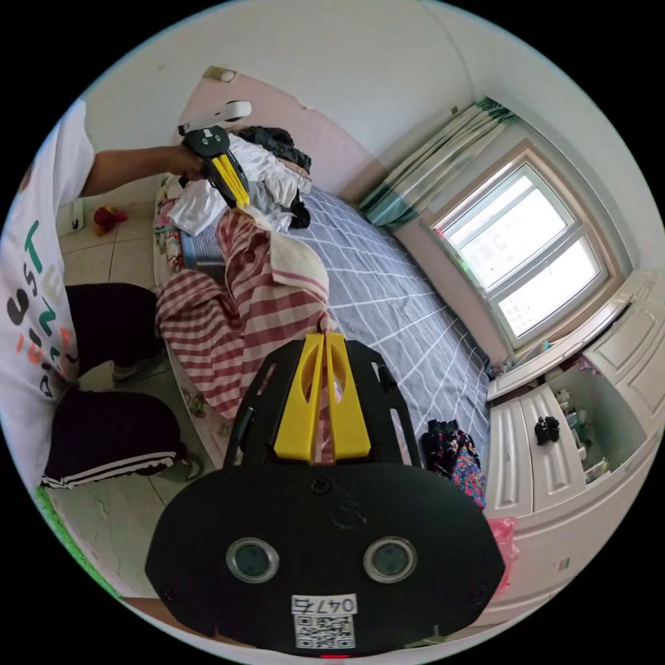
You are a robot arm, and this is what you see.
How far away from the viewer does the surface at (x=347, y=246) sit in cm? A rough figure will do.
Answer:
98 centimetres
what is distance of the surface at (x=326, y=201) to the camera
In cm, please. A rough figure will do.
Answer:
124 centimetres
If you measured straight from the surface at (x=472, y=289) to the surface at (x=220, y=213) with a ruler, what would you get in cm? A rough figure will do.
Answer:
186 centimetres
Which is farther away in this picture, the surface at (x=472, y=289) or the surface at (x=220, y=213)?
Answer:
the surface at (x=472, y=289)
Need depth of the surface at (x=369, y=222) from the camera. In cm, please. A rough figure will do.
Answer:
163 centimetres
